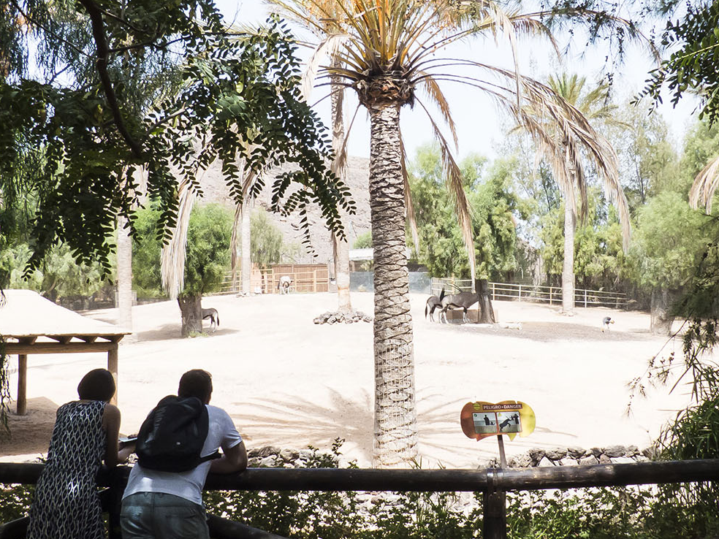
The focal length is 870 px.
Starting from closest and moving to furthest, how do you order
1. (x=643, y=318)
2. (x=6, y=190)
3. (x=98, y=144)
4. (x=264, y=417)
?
(x=98, y=144)
(x=6, y=190)
(x=264, y=417)
(x=643, y=318)

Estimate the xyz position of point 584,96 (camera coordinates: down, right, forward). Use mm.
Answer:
(-6102, 7990, 30669)

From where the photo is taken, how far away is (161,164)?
15.1 ft

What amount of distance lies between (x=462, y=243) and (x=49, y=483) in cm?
3349

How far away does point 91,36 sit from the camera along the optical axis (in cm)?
858

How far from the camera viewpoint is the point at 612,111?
127ft

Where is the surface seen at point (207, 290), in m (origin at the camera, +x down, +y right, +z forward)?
(0.67, -4.74, 27.45)

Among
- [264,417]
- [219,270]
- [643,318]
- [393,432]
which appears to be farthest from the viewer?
[643,318]

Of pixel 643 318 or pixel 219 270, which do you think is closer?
pixel 219 270

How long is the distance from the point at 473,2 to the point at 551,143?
2300 mm

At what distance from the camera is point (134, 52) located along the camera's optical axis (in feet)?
17.9

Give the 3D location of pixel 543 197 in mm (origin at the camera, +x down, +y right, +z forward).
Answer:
(-3630, 9320, 43748)

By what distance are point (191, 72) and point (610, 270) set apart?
35.7m

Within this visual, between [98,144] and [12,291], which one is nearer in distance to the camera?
[98,144]

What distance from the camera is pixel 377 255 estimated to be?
1089 centimetres

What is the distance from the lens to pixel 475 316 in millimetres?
27781

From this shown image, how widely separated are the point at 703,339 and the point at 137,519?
4088 mm

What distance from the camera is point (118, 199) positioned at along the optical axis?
433cm

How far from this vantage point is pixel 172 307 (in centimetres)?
3653

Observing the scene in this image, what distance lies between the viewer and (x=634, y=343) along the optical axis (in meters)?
22.6

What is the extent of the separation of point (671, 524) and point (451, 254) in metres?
32.1

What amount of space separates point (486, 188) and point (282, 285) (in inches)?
494

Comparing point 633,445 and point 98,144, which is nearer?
point 98,144
